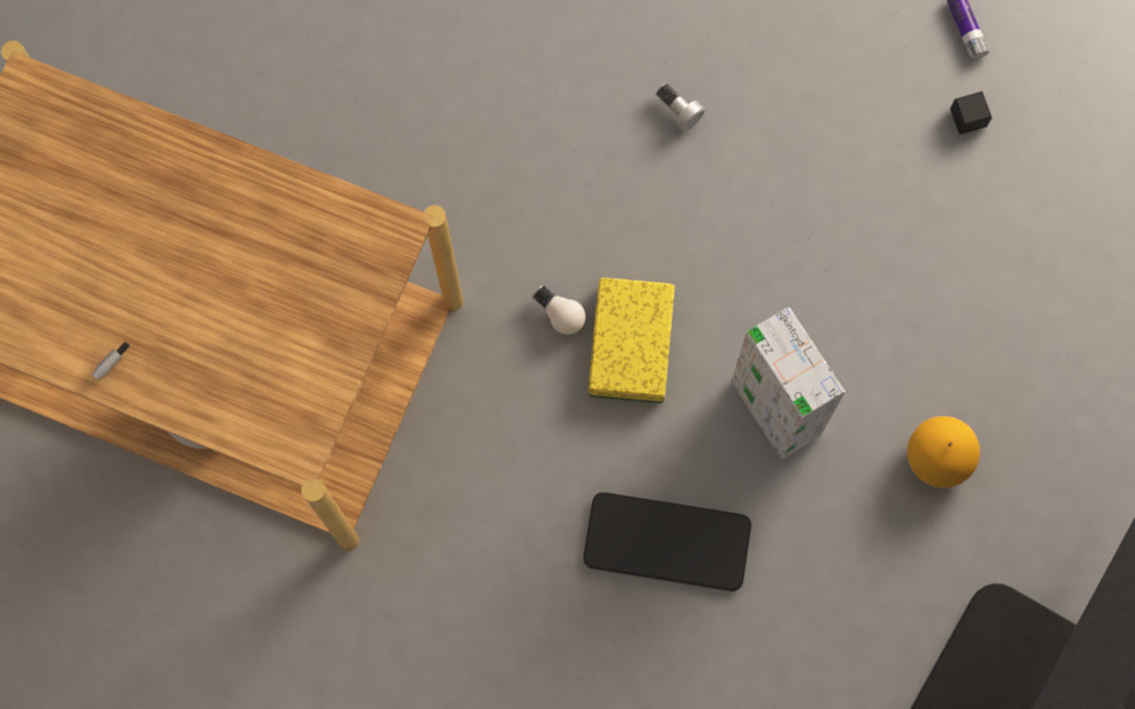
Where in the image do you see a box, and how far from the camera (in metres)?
(786, 383), 1.719 metres

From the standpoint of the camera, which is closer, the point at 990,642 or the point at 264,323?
the point at 264,323

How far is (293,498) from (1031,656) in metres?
0.67

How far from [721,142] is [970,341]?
0.30m

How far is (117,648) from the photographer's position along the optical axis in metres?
1.85

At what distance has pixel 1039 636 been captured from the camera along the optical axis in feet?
6.04

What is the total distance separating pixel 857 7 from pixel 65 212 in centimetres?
78.3

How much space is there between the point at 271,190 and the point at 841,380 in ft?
1.84

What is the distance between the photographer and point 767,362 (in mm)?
1724

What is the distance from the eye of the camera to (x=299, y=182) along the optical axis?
168.1cm

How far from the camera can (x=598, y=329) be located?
189.1 centimetres

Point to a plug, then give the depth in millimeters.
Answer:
(109, 362), 1634 millimeters

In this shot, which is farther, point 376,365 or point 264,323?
point 376,365

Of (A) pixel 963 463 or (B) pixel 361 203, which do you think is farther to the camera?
(A) pixel 963 463

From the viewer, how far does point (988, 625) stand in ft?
6.04

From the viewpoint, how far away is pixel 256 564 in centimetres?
186.9

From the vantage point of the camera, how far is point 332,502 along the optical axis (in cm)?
167.5

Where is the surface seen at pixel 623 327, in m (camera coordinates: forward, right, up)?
(1.891, 0.051, 0.025)

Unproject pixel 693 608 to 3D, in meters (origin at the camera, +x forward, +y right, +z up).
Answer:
(1.857, 0.113, -0.227)
